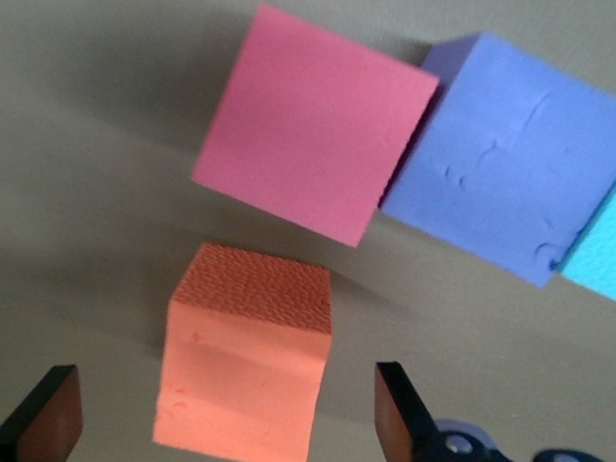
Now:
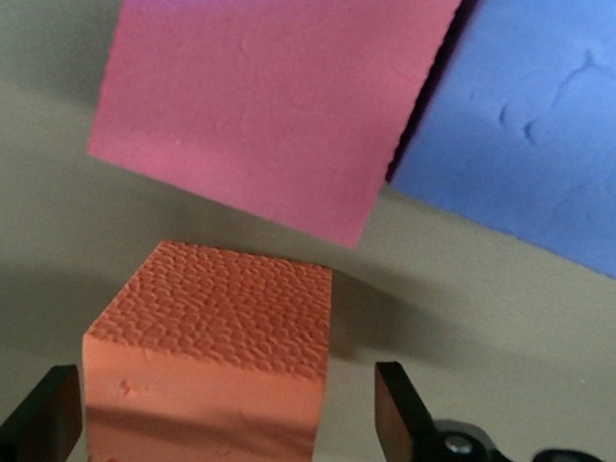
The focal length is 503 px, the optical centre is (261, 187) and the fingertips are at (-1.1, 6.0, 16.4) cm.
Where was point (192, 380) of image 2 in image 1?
[244, 332]
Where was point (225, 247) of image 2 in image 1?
[251, 250]
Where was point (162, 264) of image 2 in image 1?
[209, 259]
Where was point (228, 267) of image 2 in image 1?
[255, 263]
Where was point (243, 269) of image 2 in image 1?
[267, 266]
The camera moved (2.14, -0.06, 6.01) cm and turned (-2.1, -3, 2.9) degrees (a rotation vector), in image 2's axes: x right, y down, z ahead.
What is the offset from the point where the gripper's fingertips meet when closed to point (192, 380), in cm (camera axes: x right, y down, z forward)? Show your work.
Match in image 1: (244, 332)
Lens distortion: small
Without the rotation = (244, 332) rotated by (2.1, 3, -2.9) degrees = (277, 312)
Parallax in x = 277 - 192 = 85 px
Pixels from centre = 277 - 261 = 16 px
Depth = (focal length * move right - pixels from centre * move ahead) / parallax = (503 * 2.14 - 16 * 6.01) / 85 = (1076.42 - 96.16) / 85 = 980.26 / 85 = 11.5 cm
Right of the camera = (x - centre x) * depth / focal length = (192 - 261) * 11.5 / 503 = -1.6 cm
Down from the camera = (y - centre y) * depth / focal length = (380 - 187) * 11.5 / 503 = 4.4 cm
Offset = (right, down, depth) - fingertips = (-1.6, 4.4, 11.5) - (-1.1, 6.0, 16.4) = (-0.5, -1.6, -4.9) cm
Between the fingers? no
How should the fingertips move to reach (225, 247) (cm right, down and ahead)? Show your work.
Match in image 1: (251, 250)
Lens distortion: small
Without the rotation = (251, 250) rotated by (2.1, 3, -2.9) degrees = (280, 231)
Parallax in x = 280 - 225 = 55 px
Pixels from centre = 280 - 261 = 19 px
Depth = (focal length * move right - pixels from centre * move ahead) / parallax = (503 * 2.14 - 19 * 6.01) / 55 = (1076.42 - 114.19) / 55 = 962.23 / 55 = 17.5 cm
Right of the camera = (x - centre x) * depth / focal length = (225 - 261) * 17.5 / 503 = -1.3 cm
Down from the camera = (y - centre y) * depth / focal length = (247 - 187) * 17.5 / 503 = 2.1 cm
Offset = (right, down, depth) - fingertips = (-1.3, 2.1, 17.5) - (-1.1, 6.0, 16.4) = (-0.2, -3.9, 1.1) cm
Between the fingers? no
